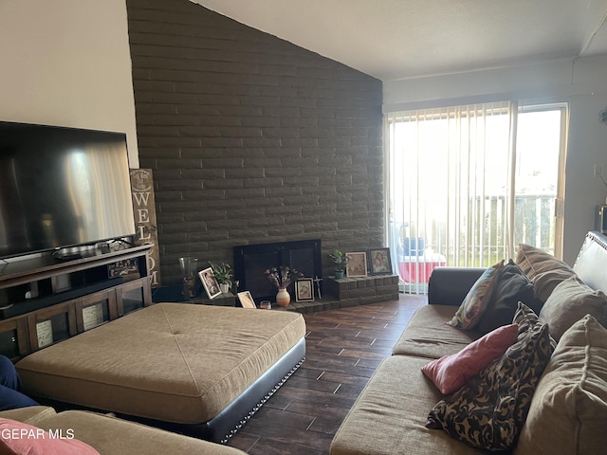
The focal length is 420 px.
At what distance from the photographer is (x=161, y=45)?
3814 mm

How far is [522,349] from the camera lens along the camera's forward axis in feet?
4.49

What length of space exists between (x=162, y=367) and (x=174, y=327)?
0.63m

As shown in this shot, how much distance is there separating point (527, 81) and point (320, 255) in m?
2.70

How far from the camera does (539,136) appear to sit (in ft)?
14.3

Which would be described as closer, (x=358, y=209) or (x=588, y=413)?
(x=588, y=413)

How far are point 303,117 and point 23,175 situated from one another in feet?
8.66

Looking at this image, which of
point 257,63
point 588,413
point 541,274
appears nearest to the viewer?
point 588,413

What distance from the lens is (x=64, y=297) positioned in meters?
2.61

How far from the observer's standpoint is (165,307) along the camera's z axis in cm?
316

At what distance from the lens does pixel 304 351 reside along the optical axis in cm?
296

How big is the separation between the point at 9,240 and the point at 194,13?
2.59 m

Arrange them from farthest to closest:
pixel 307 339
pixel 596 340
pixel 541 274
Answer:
pixel 307 339 > pixel 541 274 > pixel 596 340

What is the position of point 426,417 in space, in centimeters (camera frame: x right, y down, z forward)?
(46, 70, 157)

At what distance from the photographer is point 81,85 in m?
3.27

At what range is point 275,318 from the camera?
281 cm

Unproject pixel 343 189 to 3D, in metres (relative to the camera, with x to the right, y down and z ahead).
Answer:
(0.44, -0.42, 4.64)

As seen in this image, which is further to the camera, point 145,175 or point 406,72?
point 406,72

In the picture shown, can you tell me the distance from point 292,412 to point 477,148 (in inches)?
134

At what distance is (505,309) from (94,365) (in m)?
2.13

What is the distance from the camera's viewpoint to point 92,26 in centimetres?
336

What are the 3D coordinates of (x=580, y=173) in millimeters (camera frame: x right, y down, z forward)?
(2700, -521, 4117)

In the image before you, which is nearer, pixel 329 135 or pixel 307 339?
pixel 307 339
